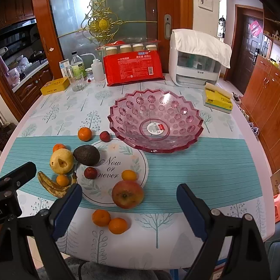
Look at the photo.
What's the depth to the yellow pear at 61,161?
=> 0.295 m
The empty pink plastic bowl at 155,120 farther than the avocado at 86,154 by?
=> 0.136 m
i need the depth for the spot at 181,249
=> 0.207 m
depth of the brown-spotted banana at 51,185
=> 0.262 m
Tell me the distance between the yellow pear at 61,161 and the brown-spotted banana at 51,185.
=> 0.071 m
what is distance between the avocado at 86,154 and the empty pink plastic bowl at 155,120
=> 0.254 m
